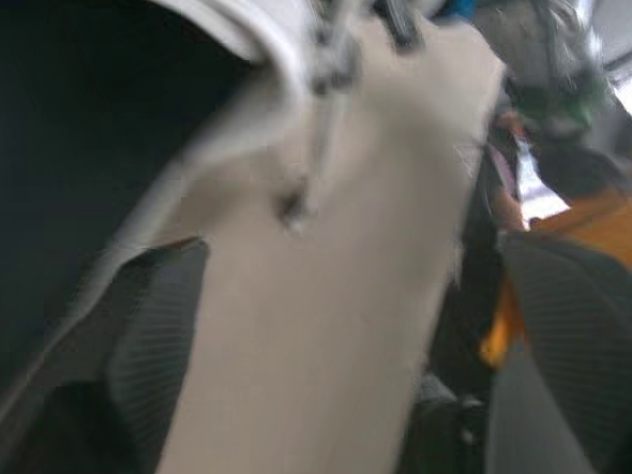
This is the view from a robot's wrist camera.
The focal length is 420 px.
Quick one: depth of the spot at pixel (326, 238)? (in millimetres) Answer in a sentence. The camera sees the spot at pixel (326, 238) at a depth of 237mm.
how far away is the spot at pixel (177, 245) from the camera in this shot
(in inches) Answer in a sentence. Along the camera's viewing axis, the spot at pixel (177, 245) is 3.5in out.
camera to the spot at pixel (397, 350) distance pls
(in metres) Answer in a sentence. The camera sees the spot at pixel (397, 350) at a depth of 0.237m.
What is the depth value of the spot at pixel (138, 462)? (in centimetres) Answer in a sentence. In camera coordinates, the spot at pixel (138, 462) has a depth of 6.5cm.
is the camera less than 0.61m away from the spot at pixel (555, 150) yes
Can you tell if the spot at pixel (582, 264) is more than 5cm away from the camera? yes
